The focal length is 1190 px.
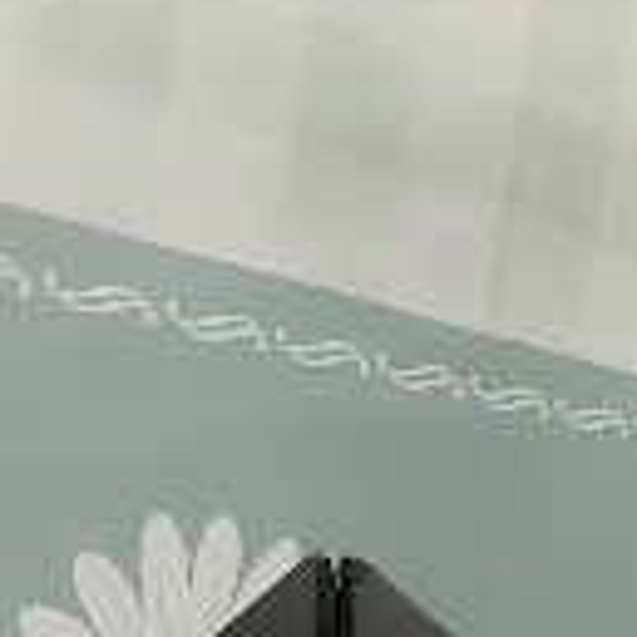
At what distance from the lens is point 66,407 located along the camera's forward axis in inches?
12.63

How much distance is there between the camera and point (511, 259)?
0.391m

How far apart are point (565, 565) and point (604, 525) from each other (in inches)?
0.83

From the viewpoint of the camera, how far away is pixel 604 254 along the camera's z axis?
0.409 meters

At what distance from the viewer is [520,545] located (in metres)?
0.384

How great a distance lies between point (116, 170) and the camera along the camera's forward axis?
1.093 feet

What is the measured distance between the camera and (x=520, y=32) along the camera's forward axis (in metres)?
0.400

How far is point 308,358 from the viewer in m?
0.355

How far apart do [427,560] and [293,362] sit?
7.7 centimetres

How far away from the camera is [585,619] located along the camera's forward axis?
394mm

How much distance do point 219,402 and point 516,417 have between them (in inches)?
4.11

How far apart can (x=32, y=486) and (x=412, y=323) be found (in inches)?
5.02

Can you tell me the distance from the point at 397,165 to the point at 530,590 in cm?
14.5

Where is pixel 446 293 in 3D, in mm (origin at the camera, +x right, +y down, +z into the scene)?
(41, -8, 379)

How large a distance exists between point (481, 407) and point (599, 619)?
0.287 feet

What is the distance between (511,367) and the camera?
38.8 centimetres

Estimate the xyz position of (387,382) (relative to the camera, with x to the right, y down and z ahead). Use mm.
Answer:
(21, 20, 367)

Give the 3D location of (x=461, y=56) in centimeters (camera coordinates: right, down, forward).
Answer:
(4.6, -8.4, 38.8)
